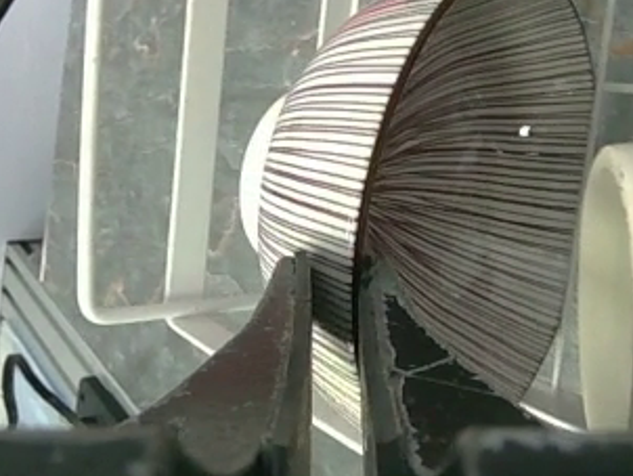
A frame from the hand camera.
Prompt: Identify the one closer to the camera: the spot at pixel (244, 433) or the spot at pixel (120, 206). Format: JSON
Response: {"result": "spot at pixel (244, 433)"}

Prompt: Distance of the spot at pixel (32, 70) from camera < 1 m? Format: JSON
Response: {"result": true}

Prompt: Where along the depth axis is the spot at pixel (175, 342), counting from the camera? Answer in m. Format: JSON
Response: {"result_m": 0.502}

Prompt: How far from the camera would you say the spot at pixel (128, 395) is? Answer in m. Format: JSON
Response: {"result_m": 0.557}

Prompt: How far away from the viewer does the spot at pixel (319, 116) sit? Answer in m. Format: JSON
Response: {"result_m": 0.152}

